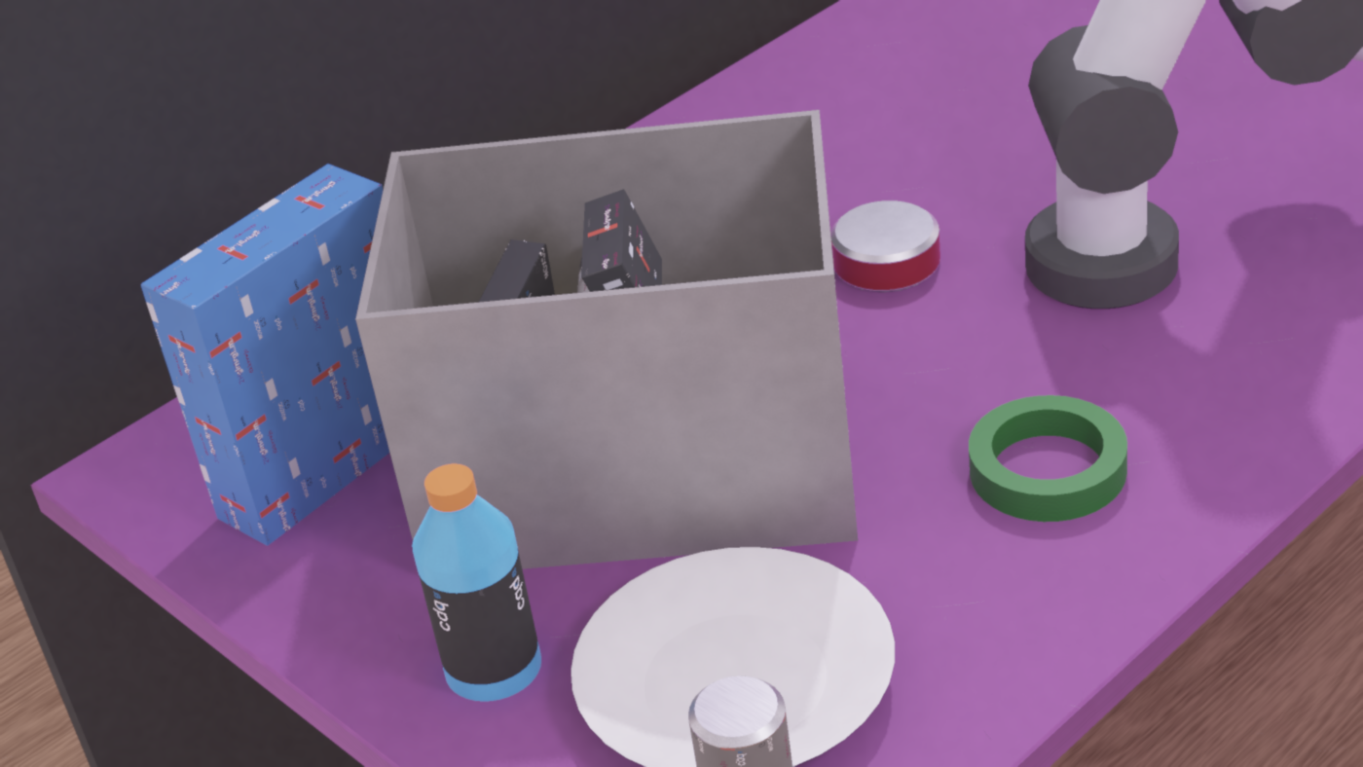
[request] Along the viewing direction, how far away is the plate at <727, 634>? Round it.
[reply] 140 centimeters
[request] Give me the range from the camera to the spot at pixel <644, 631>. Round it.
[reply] 141 centimeters
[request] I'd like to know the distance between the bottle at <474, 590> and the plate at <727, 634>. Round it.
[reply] 18 centimeters
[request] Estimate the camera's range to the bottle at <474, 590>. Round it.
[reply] 133 centimeters
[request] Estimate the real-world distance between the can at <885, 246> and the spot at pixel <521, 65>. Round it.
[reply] 43 centimeters
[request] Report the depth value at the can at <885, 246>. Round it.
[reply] 168 centimeters
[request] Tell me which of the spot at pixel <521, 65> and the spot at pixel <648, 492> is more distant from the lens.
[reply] The spot at pixel <521, 65>
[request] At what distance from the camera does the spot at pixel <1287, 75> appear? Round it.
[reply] 162 centimeters
